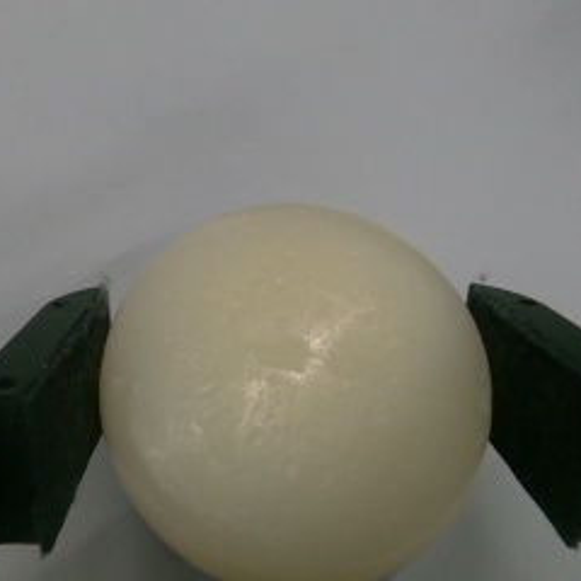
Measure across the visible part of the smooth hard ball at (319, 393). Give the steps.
Actual size ≈ 5.9 cm
Edge pixels: (102, 393), (490, 393)
Size in pixels = 490 − 102 = 388 px
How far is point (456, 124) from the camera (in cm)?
15.1
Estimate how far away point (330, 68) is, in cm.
16.1
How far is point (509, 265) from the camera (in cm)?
13.0
